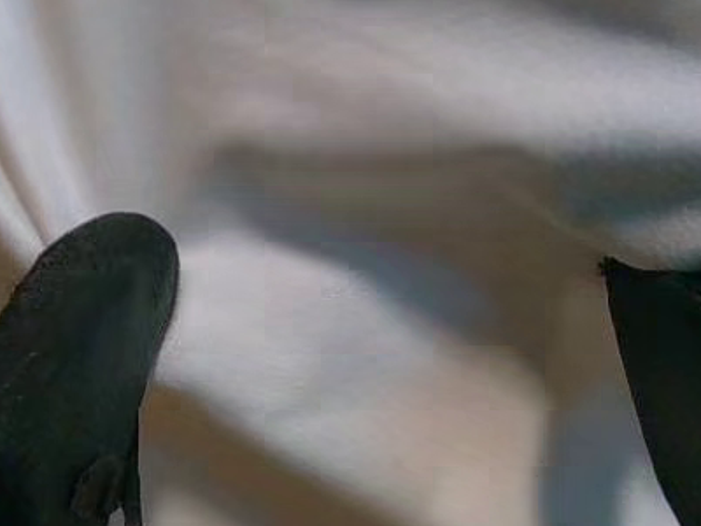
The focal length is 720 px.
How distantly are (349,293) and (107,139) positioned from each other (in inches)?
1.75

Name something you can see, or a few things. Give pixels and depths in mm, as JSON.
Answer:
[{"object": "white cloth", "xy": [426, 142], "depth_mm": 85}]

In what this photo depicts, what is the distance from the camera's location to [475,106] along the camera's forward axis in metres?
0.082

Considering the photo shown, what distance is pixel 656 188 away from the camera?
0.082 metres

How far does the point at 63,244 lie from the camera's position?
0.301 feet

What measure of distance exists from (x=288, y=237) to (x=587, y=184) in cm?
4.5

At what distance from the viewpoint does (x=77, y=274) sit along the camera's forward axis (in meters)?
0.082

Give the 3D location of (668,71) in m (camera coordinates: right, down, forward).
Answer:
(0.036, -0.021, 0.079)

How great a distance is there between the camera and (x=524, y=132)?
0.081 meters

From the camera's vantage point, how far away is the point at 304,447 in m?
0.119

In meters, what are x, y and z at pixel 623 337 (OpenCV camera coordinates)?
(0.036, 0.010, 0.095)

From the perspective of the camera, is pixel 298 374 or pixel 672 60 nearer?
pixel 672 60

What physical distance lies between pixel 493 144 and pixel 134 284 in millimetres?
48

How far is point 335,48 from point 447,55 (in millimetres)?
14

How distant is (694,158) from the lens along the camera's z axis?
3.12 inches

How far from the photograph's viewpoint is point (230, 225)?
10.9cm
